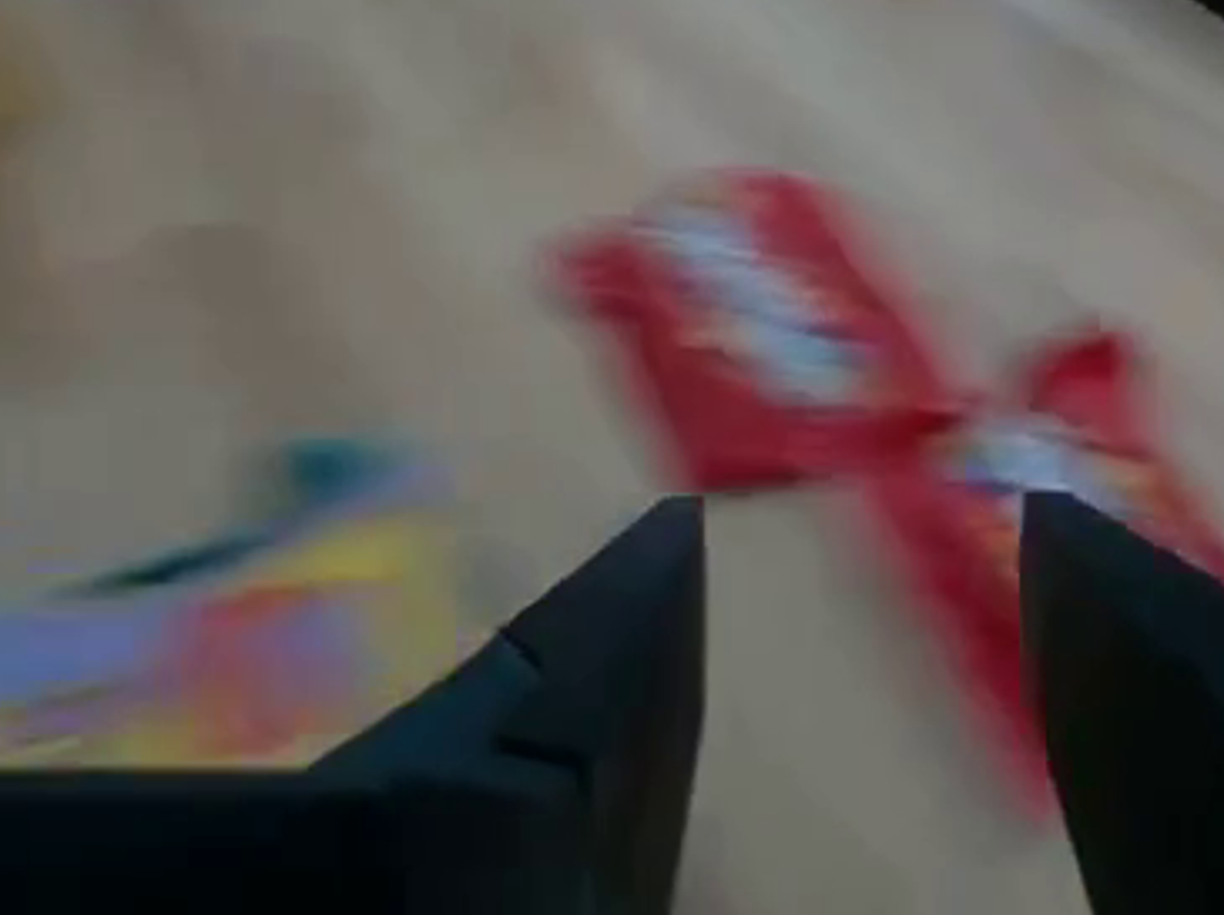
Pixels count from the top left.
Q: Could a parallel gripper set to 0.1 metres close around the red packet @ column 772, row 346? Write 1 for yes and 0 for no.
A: 1
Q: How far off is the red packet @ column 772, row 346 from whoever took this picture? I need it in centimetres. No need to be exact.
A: Approx. 24 centimetres.
